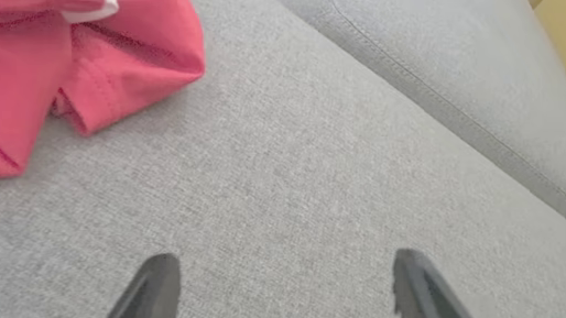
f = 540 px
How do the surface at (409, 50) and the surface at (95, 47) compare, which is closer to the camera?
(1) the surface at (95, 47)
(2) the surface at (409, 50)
1
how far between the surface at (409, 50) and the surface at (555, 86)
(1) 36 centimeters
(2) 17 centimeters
1
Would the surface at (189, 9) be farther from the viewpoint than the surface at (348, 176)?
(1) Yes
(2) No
2
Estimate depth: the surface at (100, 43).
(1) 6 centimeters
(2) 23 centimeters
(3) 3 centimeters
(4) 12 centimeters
2
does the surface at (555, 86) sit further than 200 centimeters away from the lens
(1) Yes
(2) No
2
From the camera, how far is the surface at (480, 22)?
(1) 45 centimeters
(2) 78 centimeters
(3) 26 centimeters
2
